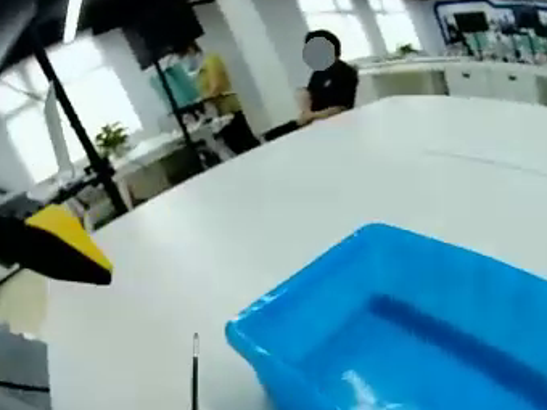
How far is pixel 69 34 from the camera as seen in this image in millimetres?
3294

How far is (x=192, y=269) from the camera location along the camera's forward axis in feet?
1.149

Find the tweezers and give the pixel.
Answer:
(195, 397)

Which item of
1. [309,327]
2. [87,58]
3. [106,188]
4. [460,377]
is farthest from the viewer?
[87,58]

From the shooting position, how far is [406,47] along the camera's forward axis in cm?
512.3

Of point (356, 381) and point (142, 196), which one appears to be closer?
point (356, 381)

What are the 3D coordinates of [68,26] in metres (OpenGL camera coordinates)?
(-2.139, 2.308, -3.093)

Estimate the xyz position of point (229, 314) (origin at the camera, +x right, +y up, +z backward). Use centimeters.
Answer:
(-3.5, -8.7, -25.9)

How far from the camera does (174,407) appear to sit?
178mm

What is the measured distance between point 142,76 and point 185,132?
278.4cm

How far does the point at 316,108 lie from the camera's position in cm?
220.4

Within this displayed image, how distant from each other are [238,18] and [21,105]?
2847mm

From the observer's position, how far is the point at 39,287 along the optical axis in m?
2.610

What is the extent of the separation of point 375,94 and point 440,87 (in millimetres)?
872

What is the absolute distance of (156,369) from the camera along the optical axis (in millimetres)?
217

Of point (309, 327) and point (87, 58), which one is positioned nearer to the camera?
point (309, 327)

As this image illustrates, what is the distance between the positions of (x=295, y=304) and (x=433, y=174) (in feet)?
1.063

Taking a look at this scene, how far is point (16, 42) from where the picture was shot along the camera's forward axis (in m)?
0.543
